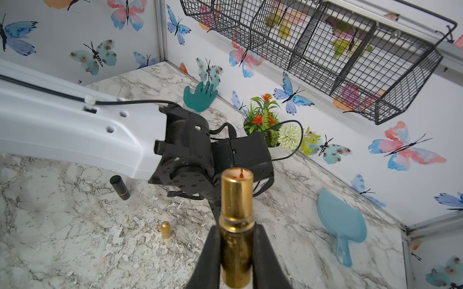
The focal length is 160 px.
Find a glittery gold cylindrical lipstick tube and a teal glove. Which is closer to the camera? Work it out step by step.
Glittery gold cylindrical lipstick tube: pixel (237, 174), depth ≈ 7.4 cm
Teal glove: pixel (198, 101), depth ≈ 63.7 cm
Comparison: 7.4 < 63.7
Answer: glittery gold cylindrical lipstick tube
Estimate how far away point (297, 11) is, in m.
0.430
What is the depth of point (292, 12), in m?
0.438
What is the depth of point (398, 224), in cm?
52.8
